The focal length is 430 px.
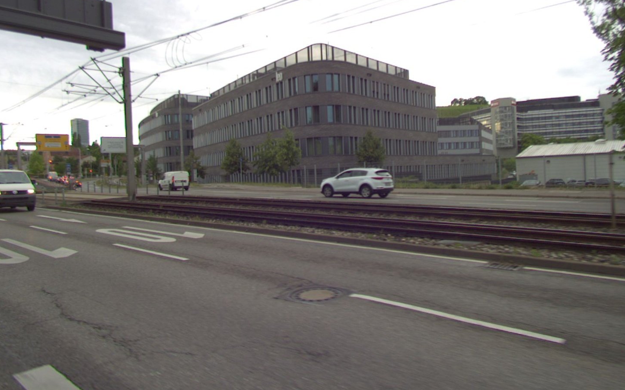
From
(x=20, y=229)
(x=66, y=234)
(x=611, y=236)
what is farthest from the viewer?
(x=20, y=229)

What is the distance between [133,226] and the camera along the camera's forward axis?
1318 cm

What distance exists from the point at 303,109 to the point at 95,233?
134 ft

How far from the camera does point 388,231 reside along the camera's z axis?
10.2 metres

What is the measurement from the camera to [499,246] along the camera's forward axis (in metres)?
7.68

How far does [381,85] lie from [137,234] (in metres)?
50.2

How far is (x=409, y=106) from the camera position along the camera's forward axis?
6305 centimetres

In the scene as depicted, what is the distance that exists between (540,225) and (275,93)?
47.0m

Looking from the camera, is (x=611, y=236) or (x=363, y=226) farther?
(x=363, y=226)

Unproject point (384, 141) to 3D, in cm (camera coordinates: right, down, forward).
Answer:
(962, -694, 5725)

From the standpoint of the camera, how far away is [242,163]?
185 feet

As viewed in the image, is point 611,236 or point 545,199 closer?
point 611,236

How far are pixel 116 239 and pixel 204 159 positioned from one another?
67.5 meters

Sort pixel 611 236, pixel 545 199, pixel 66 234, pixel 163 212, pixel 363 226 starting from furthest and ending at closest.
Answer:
pixel 545 199 → pixel 163 212 → pixel 66 234 → pixel 363 226 → pixel 611 236

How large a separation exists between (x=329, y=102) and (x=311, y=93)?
238 centimetres

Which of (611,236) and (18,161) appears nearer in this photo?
(611,236)

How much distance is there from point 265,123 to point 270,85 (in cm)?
490

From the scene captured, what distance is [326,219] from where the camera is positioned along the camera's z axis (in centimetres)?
1284

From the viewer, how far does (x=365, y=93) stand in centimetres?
5438

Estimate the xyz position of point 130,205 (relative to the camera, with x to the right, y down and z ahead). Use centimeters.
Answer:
(-891, 49, 2116)

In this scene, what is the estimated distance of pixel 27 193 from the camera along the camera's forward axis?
20.8 m

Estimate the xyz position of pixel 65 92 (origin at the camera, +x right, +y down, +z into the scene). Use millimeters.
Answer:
(-12937, -5210, 22233)

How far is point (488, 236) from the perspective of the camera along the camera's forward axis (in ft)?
28.4
